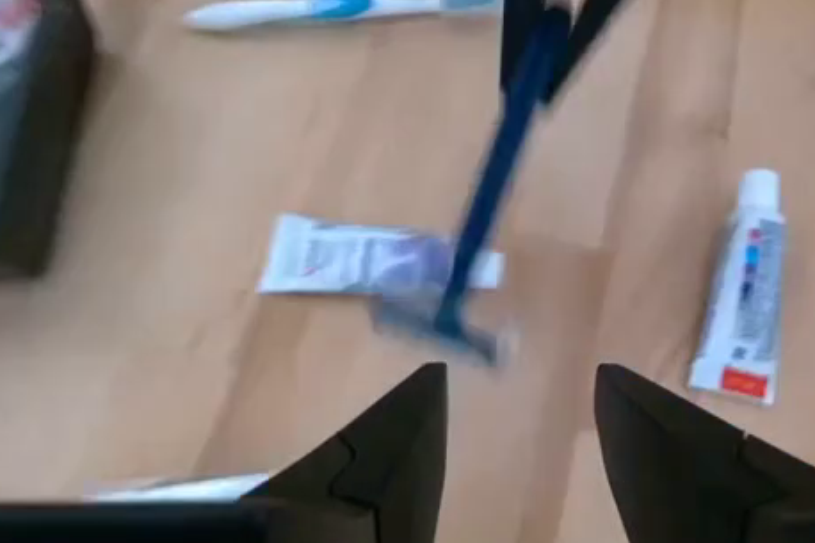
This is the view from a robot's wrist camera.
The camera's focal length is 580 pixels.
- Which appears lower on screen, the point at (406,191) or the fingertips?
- The fingertips.
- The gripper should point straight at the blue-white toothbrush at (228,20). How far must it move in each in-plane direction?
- Left 0.132 meters, up 0.086 meters.
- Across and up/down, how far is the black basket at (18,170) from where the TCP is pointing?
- Left 0.178 meters, up 0.026 meters.
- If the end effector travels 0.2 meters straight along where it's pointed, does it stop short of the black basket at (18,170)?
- No.
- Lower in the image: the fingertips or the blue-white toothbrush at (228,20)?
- The fingertips.
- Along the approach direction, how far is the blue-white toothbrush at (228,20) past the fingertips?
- About 0.215 meters.
